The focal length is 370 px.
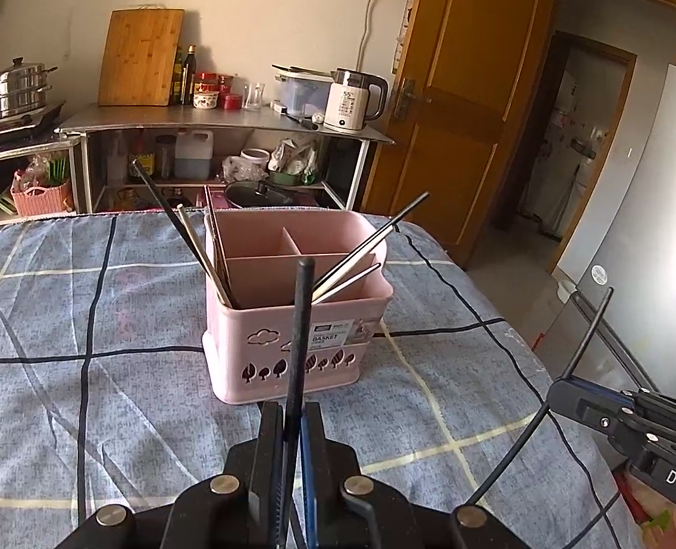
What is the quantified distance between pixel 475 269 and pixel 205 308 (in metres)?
2.21

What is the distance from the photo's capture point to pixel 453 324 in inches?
18.98

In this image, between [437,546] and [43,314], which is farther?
[43,314]

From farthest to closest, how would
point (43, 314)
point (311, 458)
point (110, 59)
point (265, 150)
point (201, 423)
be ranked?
point (265, 150), point (110, 59), point (43, 314), point (201, 423), point (311, 458)

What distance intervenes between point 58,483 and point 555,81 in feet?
12.05

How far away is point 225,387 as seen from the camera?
0.30 m

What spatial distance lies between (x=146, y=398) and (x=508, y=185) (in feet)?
10.81

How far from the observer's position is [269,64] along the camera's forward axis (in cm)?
142.0

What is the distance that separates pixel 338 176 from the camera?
5.419 feet

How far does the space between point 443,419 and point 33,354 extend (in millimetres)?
425

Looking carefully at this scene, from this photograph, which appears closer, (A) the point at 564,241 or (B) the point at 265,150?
(B) the point at 265,150

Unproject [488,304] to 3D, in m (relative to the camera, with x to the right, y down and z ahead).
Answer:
(0.239, 0.042, 0.544)

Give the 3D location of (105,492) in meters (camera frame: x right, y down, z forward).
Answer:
(-0.170, 0.159, 0.195)

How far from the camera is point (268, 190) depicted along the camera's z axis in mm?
1417

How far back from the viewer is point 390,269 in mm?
559

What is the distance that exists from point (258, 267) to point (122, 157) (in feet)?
4.46

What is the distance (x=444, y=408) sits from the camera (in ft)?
1.15

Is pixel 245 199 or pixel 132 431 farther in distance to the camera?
pixel 245 199

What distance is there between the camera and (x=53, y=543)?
14.4 cm

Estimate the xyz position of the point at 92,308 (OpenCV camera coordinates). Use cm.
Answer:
(-26.9, 3.1, 33.7)

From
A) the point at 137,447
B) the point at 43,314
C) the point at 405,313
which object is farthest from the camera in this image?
the point at 405,313

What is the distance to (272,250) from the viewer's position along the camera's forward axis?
0.33 metres

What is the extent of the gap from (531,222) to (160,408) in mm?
3816
